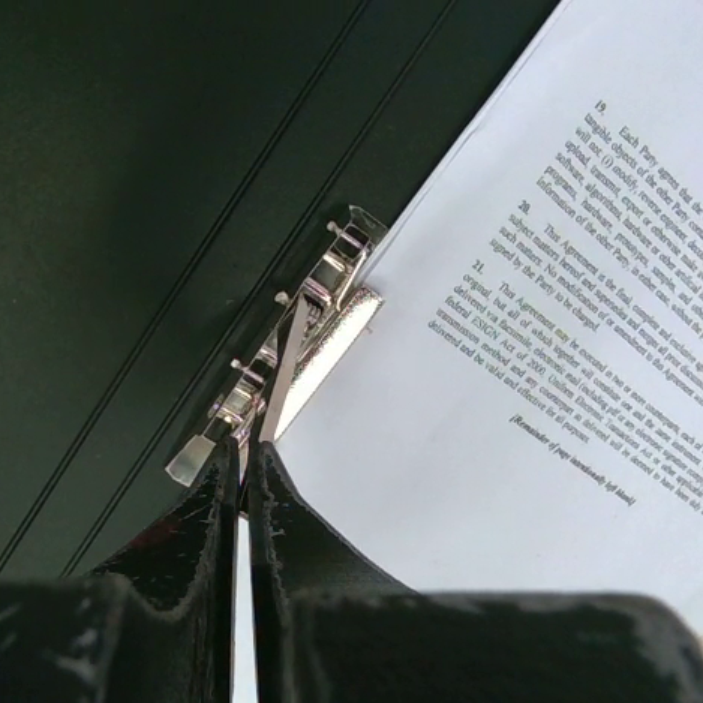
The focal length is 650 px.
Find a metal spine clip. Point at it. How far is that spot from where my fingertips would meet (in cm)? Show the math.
Where the fingertips would meet: pixel (245, 453), depth ≈ 14.9 cm
Metal spine clip: pixel (330, 303), depth ≈ 19.4 cm
Forward = object depth - fingertip depth = 19.4 - 14.9 = 4.5 cm
Right of the fingertips ≈ 2.4 cm
Down from the fingertips ≈ -3.9 cm
Straight-line distance = √(forward² + right² + down²) = √(4.5² + 2.4² + (-3.9)²) = 6.4 cm
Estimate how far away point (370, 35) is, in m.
0.171
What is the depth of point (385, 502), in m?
0.222
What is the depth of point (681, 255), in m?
0.210
